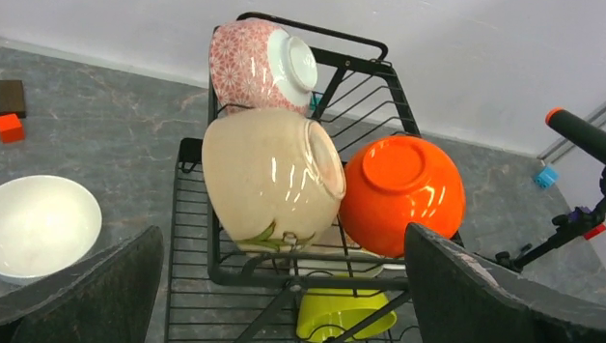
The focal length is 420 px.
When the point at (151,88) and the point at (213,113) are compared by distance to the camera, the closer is the point at (213,113).
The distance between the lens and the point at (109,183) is 533 mm.
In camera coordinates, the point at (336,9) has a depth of 662 mm.
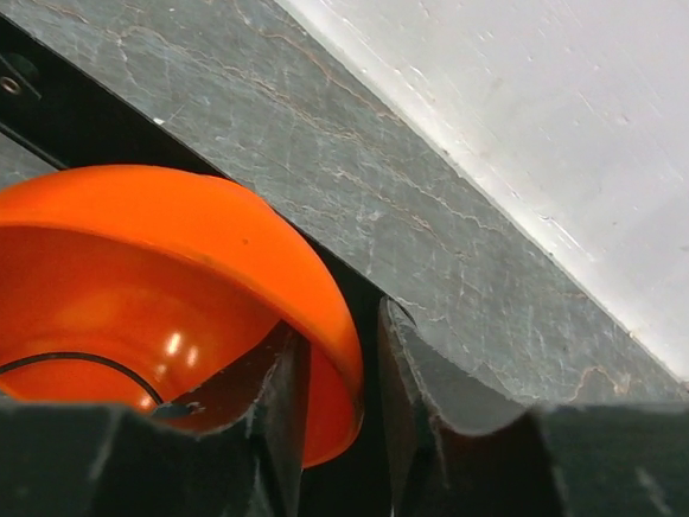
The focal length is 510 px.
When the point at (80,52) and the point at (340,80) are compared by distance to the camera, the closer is the point at (80,52).
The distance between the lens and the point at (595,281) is 450 mm.
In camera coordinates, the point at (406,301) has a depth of 293 mm.
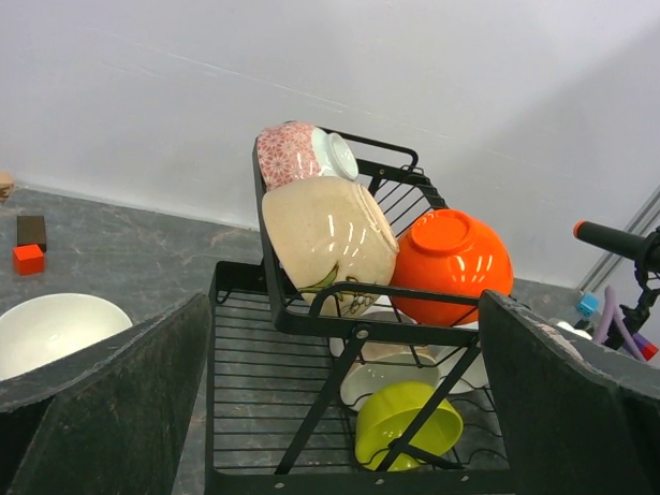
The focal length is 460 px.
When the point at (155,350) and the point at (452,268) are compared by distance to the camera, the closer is the point at (155,350).
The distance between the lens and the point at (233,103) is 691 mm.
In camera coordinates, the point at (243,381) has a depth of 535 mm.
